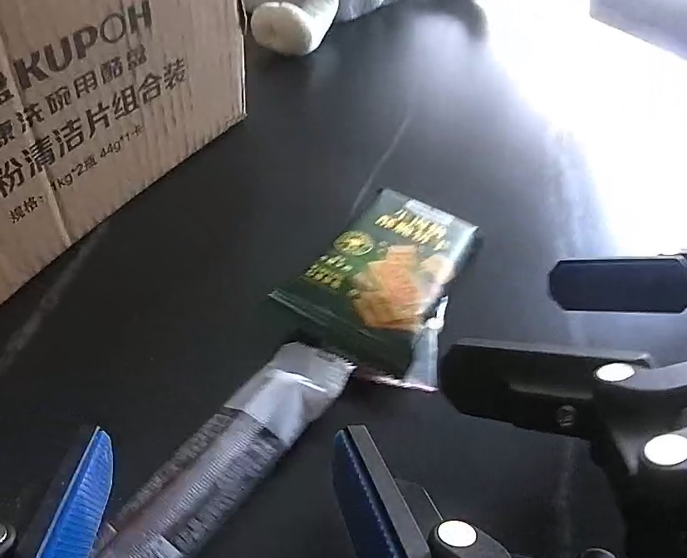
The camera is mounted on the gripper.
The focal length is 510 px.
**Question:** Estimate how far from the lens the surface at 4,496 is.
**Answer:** 13 centimeters.

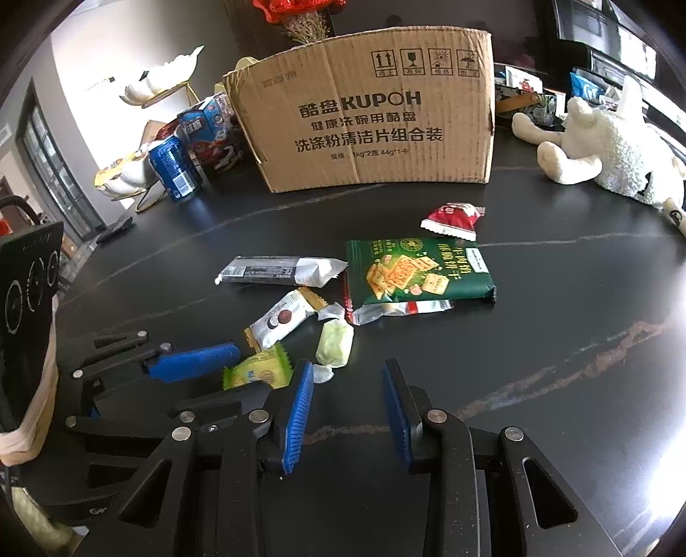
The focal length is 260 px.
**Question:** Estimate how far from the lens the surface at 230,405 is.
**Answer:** 11 centimeters.

